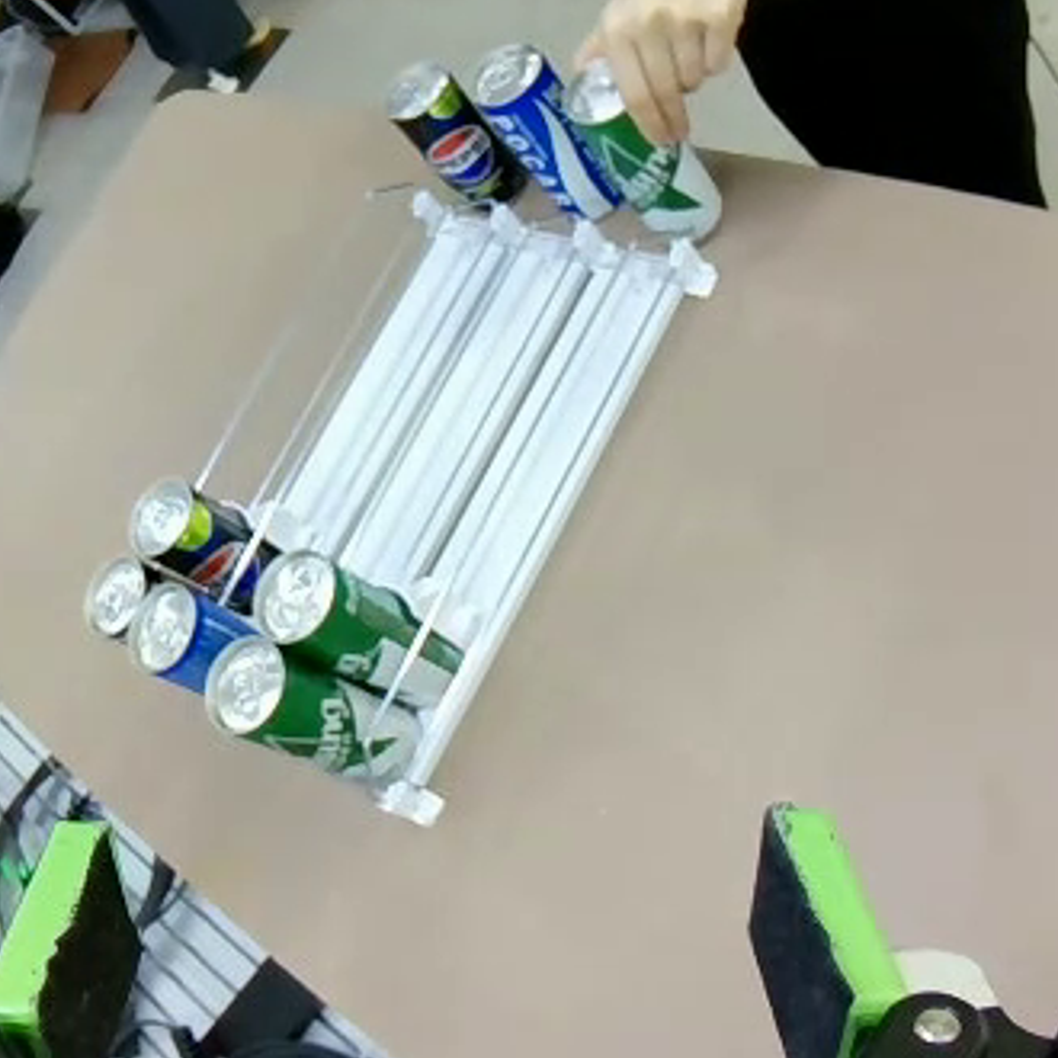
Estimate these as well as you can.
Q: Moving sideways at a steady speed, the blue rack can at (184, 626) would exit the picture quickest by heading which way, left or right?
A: left
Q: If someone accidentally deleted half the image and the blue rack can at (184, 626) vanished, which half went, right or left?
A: left
